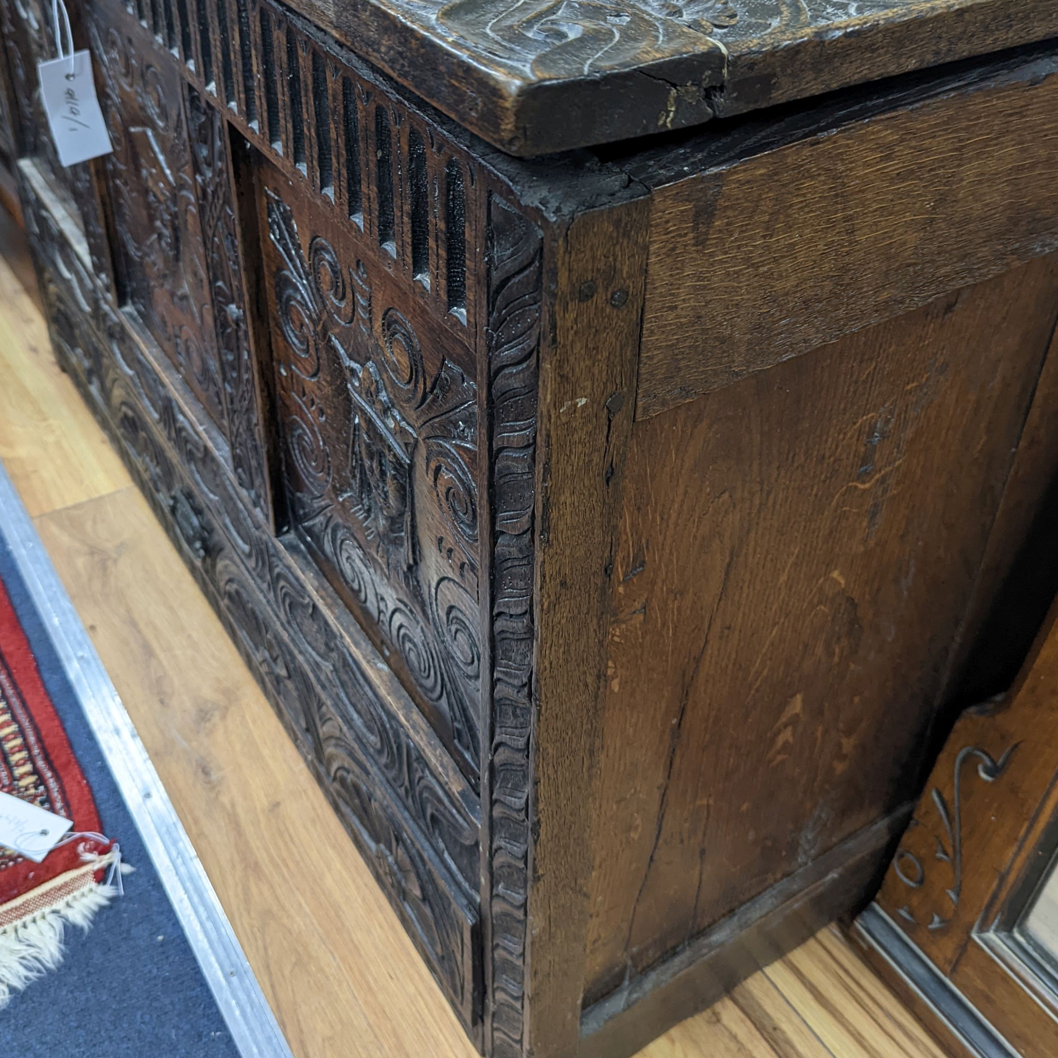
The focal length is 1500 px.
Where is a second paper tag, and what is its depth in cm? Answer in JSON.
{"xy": [73, 108], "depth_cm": 113.8}
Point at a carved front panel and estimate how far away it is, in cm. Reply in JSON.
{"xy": [379, 452], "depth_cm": 88.8}
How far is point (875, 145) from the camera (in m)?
0.69
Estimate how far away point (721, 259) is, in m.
0.67
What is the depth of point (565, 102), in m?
0.59
